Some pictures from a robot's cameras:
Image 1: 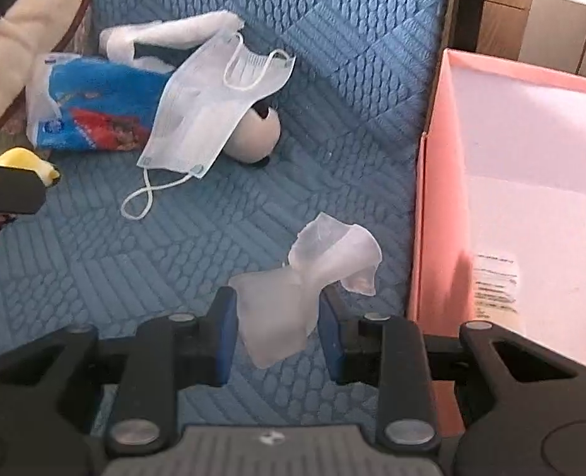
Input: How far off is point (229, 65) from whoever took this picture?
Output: Looks like 0.416 metres.
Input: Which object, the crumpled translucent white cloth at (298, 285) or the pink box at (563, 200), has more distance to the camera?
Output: The pink box is more distant.
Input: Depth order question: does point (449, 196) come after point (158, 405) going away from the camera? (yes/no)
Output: yes
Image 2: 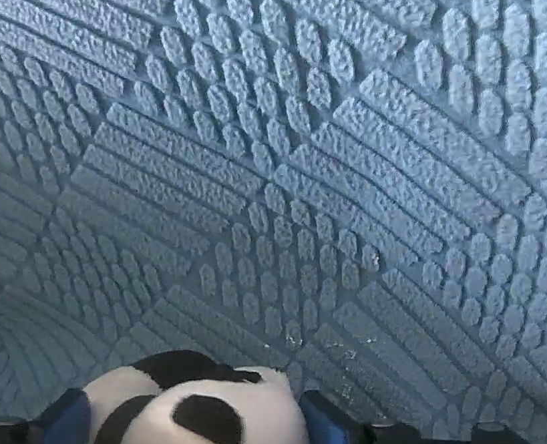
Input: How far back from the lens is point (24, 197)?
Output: Its depth is about 0.189 metres.
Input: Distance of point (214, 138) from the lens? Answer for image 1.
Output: Depth: 0.360 metres.
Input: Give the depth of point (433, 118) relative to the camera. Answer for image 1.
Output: 0.370 metres, roughly.
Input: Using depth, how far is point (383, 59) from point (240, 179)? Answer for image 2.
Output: My estimate is 0.067 metres.
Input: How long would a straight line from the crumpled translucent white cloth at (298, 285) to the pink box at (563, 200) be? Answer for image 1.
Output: Close to 0.354 metres.
